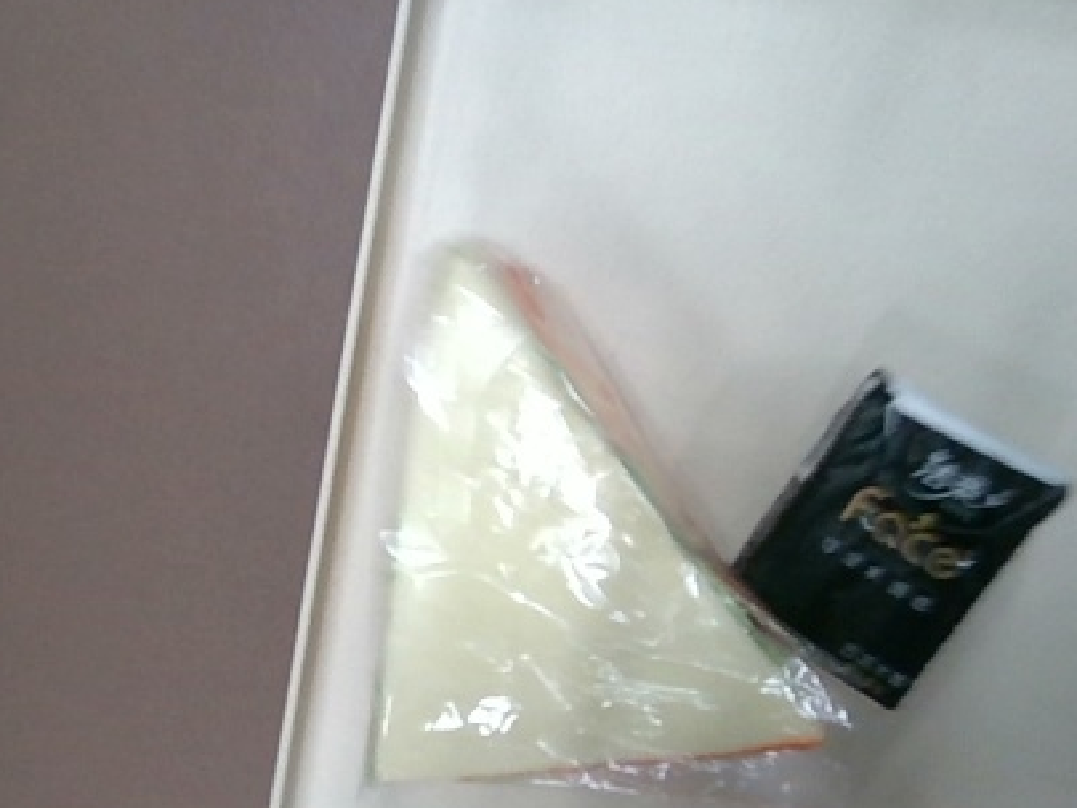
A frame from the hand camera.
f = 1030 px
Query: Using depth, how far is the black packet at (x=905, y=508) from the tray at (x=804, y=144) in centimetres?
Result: around 9.9 cm
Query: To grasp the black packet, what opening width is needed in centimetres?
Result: around 6.5 cm
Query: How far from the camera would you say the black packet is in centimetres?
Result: around 24.9 cm
